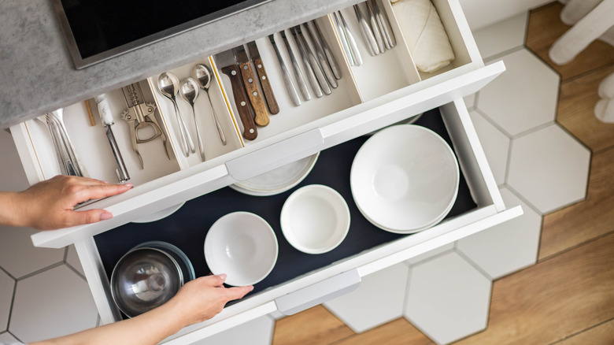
Please estimate how far the steak knife at (238, 93) lies from the large white bowl at (405, 179). (Unit: meters) Round it.
0.32 m.

Need depth of the large white bowl at (405, 179) from the camera. (Unit: meters) Round it.
0.99 m.

Estimate the camera's range to the silver spoon at (171, 94). (Unit: meters) Round it.
0.93 m.

farther from camera: the point at (30, 87) or the point at (86, 133)?
The point at (86, 133).

Estimate, in the real 3D scene, the distance from the point at (186, 50) to the stainless steel utensil at (111, 137). (Unit: meters) Round it.
0.22 m.

